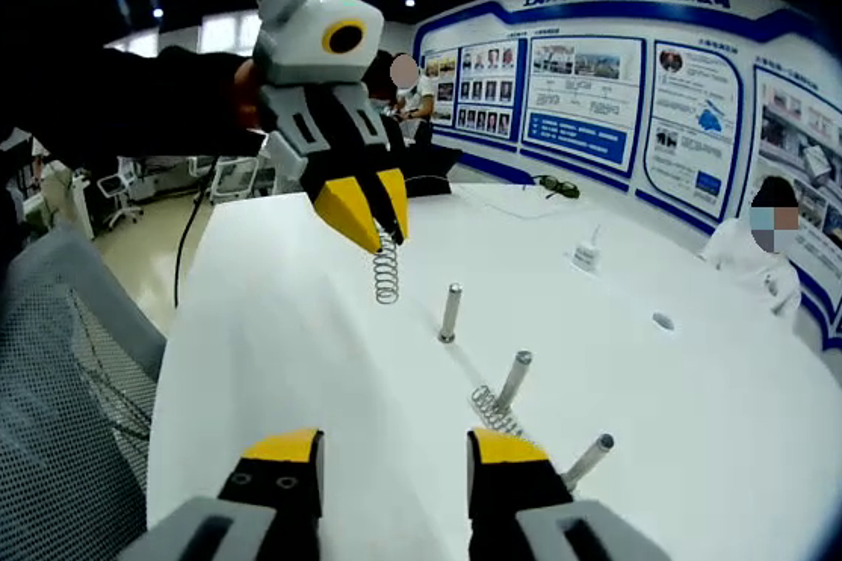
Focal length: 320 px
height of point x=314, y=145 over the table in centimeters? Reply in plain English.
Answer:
Its height is 17.6cm.
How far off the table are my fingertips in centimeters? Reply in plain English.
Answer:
I'd estimate 8.1cm.
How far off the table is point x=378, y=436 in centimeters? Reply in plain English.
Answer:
Its height is 0.0cm.
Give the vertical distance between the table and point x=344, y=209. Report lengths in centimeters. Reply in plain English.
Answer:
Its height is 14.2cm.
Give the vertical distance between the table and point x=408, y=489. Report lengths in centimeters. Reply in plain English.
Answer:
Its height is 0.0cm.
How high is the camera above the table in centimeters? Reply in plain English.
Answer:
The camera is at 19.7cm.
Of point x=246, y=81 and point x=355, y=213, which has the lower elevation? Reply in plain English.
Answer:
Point x=355, y=213 is lower.
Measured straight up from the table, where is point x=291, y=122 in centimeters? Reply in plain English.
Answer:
Its height is 19.1cm.
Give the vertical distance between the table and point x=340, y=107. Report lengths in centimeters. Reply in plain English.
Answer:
Its height is 20.0cm.
